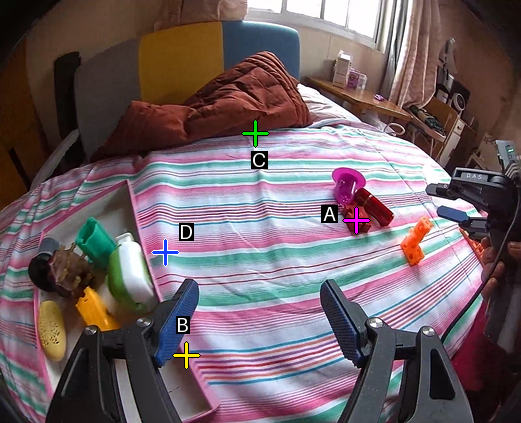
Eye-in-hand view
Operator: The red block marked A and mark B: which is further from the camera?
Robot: red block marked A
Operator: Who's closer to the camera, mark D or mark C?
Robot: mark D
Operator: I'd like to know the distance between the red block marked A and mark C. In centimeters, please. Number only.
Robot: 28.6
